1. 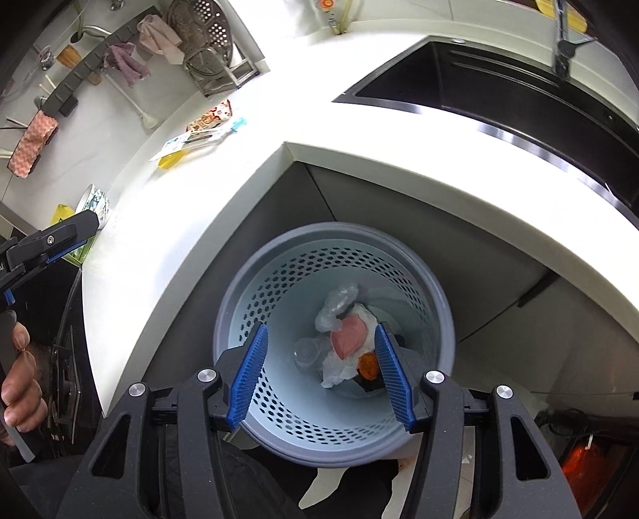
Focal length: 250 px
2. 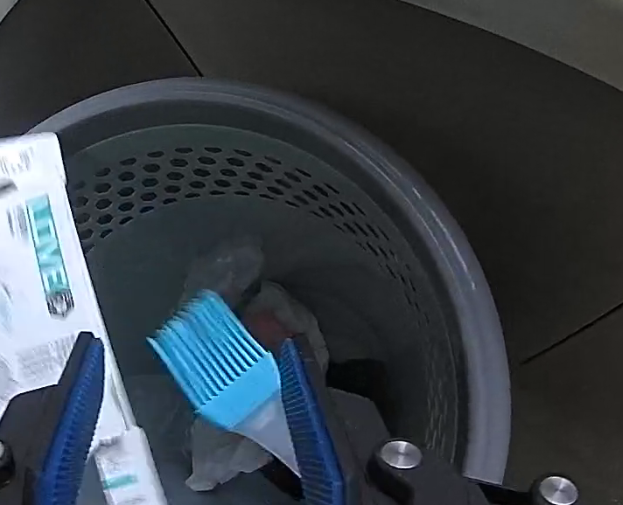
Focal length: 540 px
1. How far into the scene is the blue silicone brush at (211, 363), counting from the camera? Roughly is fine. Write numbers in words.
seventeen centimetres
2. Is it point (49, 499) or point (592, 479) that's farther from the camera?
point (592, 479)
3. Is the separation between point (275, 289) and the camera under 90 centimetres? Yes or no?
yes
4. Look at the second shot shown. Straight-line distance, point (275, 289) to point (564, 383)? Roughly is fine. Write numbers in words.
forty-one centimetres
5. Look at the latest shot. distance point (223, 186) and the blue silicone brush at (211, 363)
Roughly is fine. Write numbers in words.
twelve centimetres
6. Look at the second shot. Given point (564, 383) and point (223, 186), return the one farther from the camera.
point (564, 383)
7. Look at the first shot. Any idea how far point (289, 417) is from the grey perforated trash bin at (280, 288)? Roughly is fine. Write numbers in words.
eighteen centimetres
